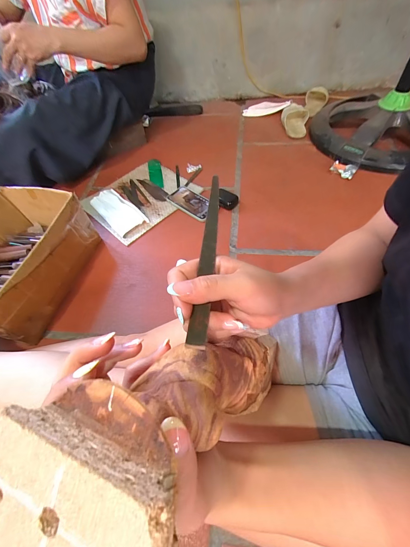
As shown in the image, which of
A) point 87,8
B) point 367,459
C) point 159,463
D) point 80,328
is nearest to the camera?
point 159,463

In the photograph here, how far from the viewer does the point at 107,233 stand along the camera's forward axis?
2.288ft

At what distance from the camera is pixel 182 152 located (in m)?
0.98

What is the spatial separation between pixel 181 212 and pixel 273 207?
0.28m

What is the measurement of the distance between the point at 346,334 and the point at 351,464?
158 millimetres

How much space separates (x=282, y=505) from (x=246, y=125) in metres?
1.17

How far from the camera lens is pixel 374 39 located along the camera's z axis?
101.9cm

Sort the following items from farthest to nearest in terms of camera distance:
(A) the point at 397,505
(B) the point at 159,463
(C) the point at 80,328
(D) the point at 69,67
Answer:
(D) the point at 69,67, (C) the point at 80,328, (A) the point at 397,505, (B) the point at 159,463

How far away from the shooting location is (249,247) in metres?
0.62

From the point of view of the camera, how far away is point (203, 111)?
108.2cm

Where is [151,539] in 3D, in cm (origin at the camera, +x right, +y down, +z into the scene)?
(-1.5, 7.6, 6.9)

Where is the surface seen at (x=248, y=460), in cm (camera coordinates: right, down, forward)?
(3.4, 14.5, 18.6)

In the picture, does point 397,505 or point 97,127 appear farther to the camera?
point 97,127

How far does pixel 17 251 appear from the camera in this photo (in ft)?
1.96

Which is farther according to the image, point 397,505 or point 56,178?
point 56,178

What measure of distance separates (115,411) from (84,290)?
0.55 metres

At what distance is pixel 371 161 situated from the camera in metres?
0.76

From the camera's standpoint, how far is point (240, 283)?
193 millimetres

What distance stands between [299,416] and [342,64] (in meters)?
1.43

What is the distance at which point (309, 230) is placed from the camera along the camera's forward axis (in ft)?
2.10

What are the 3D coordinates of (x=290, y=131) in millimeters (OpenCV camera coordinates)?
(331, -548, 927)

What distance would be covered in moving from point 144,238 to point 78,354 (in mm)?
551

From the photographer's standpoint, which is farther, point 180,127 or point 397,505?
point 180,127
